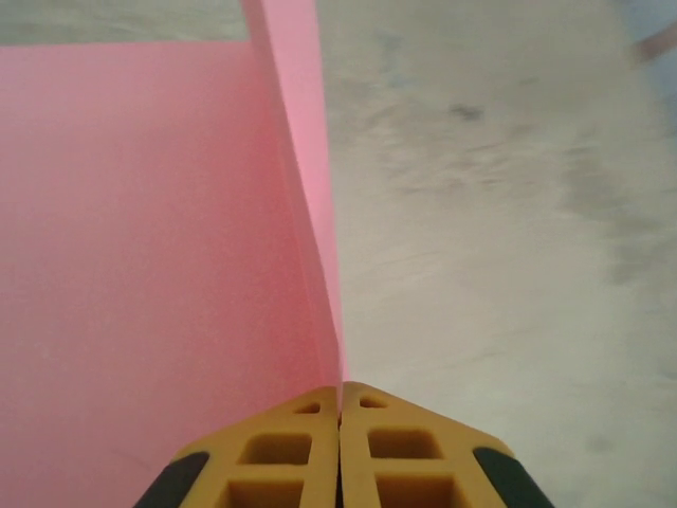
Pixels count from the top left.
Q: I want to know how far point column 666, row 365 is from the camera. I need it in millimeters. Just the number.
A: 403
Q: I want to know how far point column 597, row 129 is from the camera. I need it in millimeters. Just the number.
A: 439
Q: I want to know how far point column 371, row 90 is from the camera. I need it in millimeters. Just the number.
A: 329
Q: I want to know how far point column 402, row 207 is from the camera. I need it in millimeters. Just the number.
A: 317
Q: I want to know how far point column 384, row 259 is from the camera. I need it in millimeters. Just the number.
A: 301
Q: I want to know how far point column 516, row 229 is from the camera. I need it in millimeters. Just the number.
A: 361
